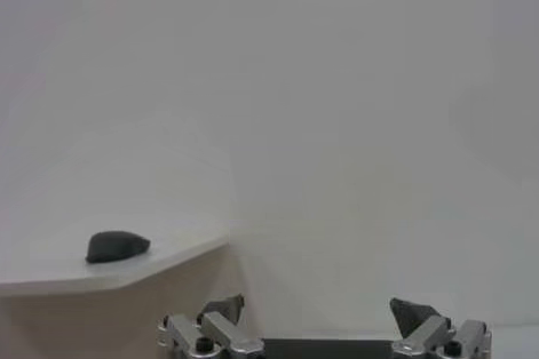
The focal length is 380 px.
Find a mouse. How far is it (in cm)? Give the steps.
Position in the image: (117, 245)
Edge pixels: (87, 249), (150, 242)
Span in the image = √((150 − 87)² + (249 − 242)²) = 63 px
Real span ≈ 8.6 cm
Depth = focal length × real span / span in the image = 380 × 8.6 / 63 = 51.9 cm
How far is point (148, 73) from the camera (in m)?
0.71
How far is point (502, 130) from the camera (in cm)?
63.5
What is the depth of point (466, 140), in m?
0.65
